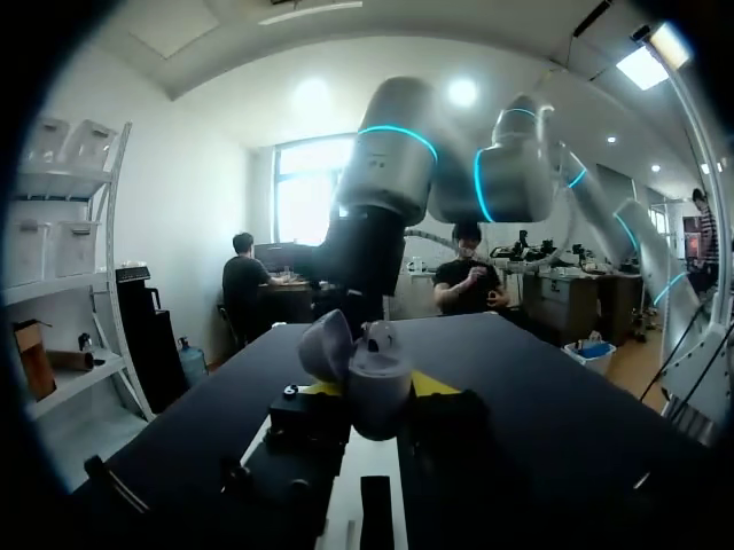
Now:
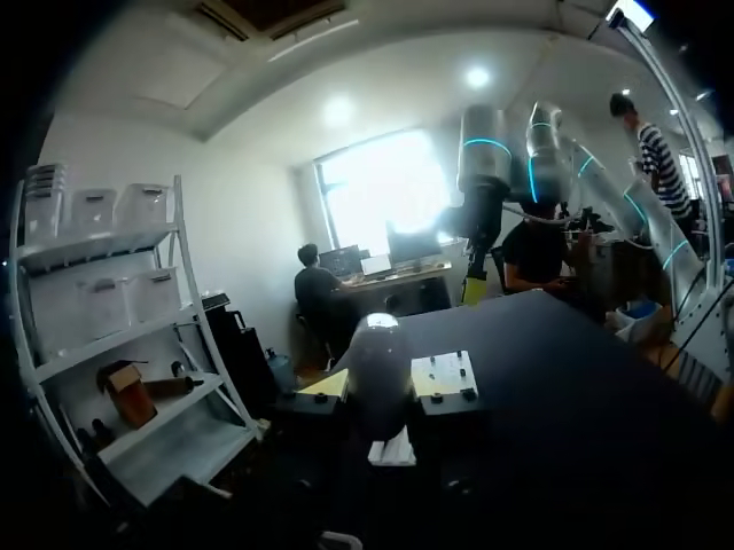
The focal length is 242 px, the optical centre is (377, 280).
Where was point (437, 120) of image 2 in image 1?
hidden
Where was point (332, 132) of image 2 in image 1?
[300, 118]
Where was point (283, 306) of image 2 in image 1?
[208, 294]
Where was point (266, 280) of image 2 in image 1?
[198, 263]
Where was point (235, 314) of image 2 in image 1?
[153, 292]
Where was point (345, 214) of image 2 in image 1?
[292, 208]
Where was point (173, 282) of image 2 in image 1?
[92, 239]
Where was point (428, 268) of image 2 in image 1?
hidden
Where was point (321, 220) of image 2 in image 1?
[267, 210]
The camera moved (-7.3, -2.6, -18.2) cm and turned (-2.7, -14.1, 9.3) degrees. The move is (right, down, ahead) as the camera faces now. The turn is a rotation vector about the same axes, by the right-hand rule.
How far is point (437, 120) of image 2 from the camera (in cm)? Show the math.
Same point in image 1: hidden, so can't triangulate
Depth: about 254.6 cm
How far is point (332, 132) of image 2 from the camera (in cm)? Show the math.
Same point in image 1: (300, 118)
Lens distortion: too large to triangulate
Depth: about 241.4 cm
